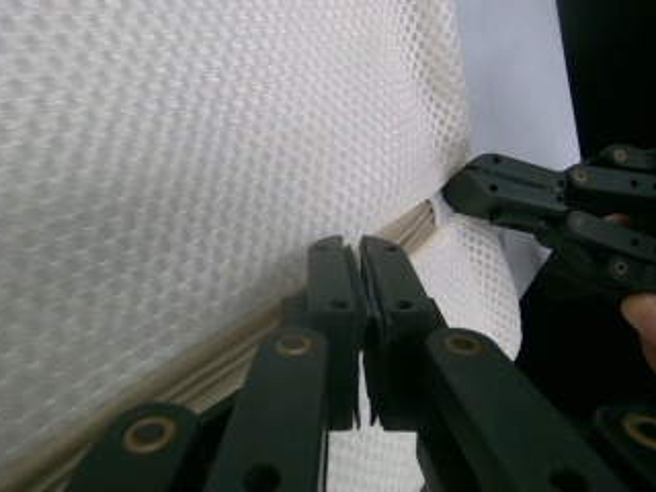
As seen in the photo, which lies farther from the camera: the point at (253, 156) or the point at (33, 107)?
The point at (253, 156)
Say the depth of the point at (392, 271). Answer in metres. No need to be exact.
0.09 meters
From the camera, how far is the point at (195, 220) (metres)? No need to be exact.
0.10 meters
